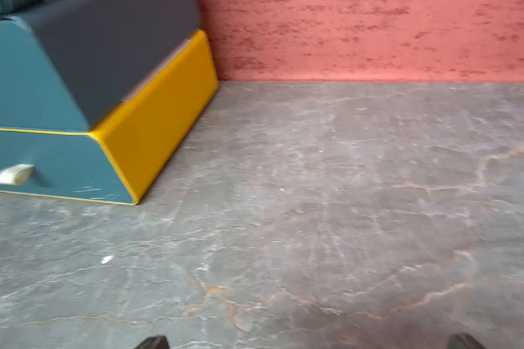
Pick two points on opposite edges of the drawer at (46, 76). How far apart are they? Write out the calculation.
Real size: about 7.7 cm
Opposite edges: (28, 8), (60, 130)
Apparent size = sqrt((60 - 28)^2 + (130 - 8)^2) = 126 px
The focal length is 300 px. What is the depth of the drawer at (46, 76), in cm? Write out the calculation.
Distance from the camera = focal length * real size / apparent size = 300 * 7.7 / 126 = 18.3 cm
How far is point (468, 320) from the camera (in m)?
0.19
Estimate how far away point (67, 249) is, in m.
0.24
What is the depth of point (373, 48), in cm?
40.7
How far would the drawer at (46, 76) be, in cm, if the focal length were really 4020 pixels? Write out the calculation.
Distance from the camera = focal length * real size / apparent size = 4020 * 7.7 / 126 = 245.7 cm
